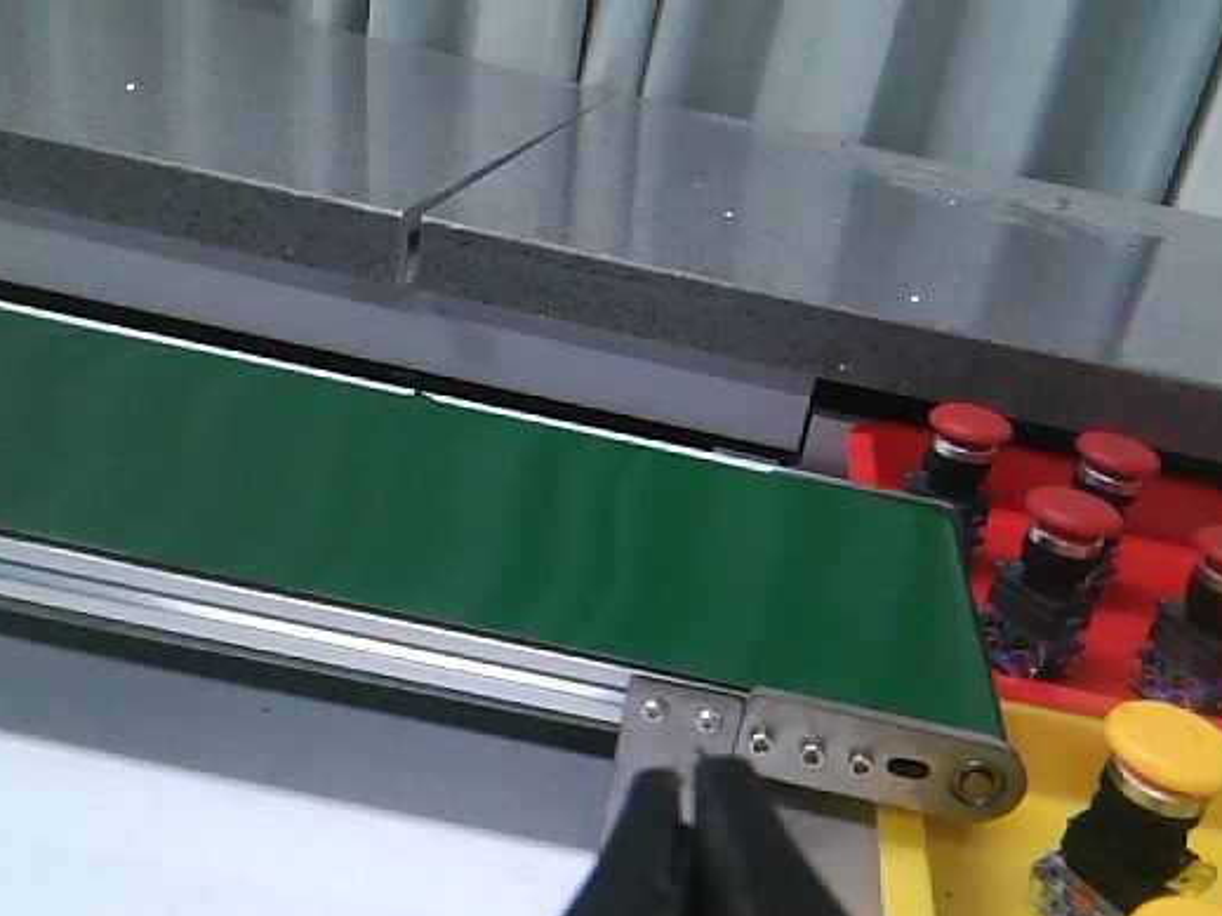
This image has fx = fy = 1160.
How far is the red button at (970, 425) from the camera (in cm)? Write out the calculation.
Real span ≈ 3.6 cm
Endpoints: (932, 415), (1011, 437)
Apparent span = √((1011 - 932)² + (437 - 415)²) = 82 px
Depth = focal length · real span / apparent span = 1160 · 3.6 / 82 = 50.9 cm
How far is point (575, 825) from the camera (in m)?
0.37
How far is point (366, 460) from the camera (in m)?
0.41
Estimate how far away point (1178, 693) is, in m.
0.47
